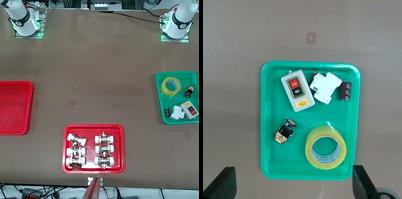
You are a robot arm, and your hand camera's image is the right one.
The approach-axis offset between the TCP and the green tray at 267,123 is 37.9 cm.
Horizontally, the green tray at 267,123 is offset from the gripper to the left.
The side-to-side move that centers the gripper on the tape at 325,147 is 6.2 cm to the right.
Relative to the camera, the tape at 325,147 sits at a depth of 57.7 cm.
